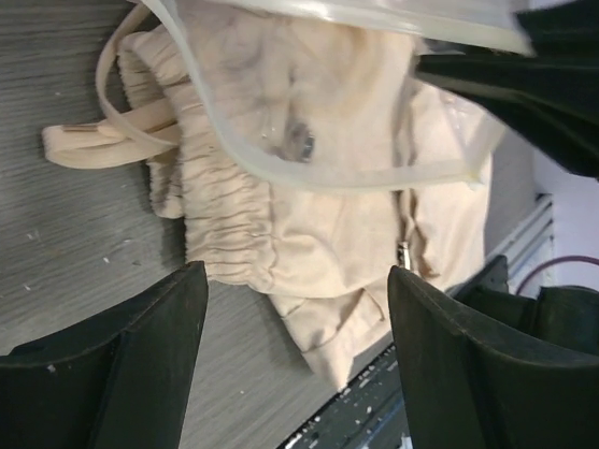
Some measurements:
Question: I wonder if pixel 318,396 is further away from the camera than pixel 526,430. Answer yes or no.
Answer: Yes

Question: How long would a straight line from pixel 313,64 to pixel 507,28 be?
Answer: 11.9cm

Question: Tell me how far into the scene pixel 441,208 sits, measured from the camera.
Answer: 36.1cm

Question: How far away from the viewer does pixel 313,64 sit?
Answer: 22.6cm

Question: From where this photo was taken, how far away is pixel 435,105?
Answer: 33.6cm

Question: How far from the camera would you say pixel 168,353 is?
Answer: 10.7cm

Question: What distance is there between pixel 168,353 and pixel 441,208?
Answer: 30.1cm

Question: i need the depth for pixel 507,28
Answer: 12.4cm

